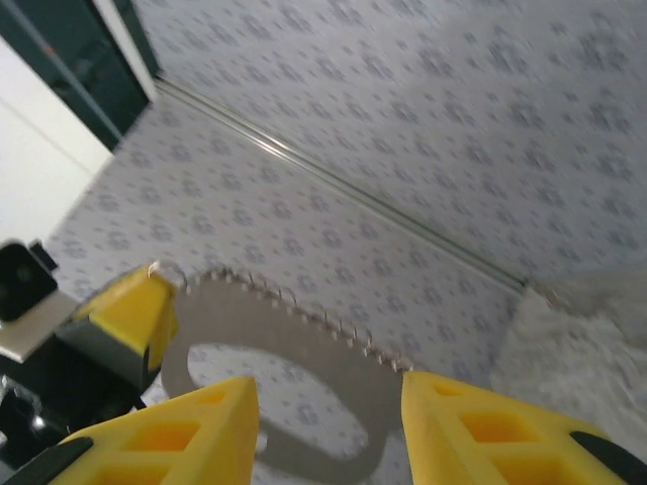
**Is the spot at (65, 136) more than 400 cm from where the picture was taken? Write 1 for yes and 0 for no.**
0

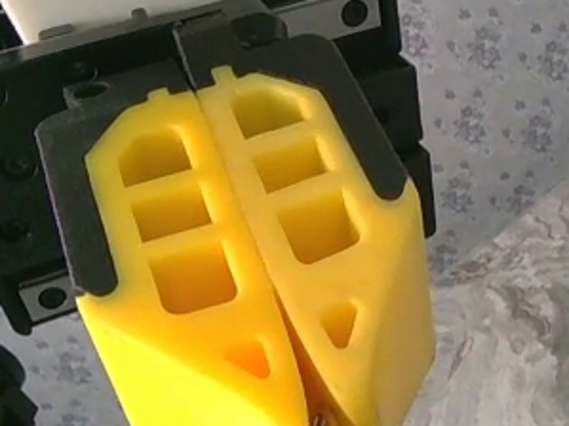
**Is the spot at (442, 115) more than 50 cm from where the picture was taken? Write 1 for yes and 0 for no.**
1

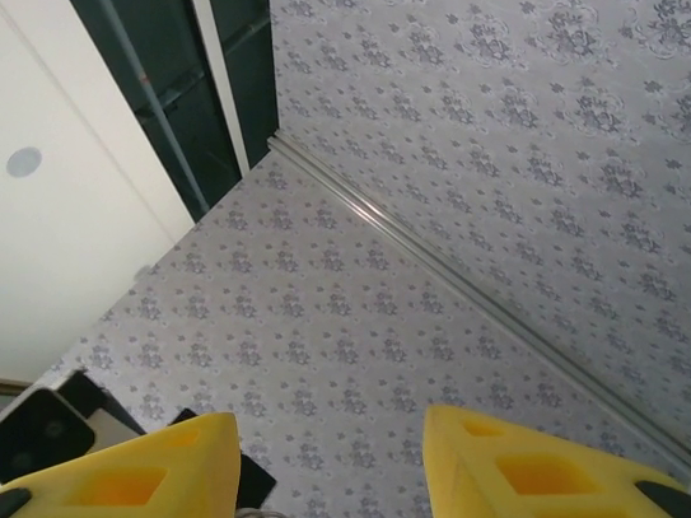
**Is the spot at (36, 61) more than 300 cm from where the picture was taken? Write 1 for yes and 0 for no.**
0

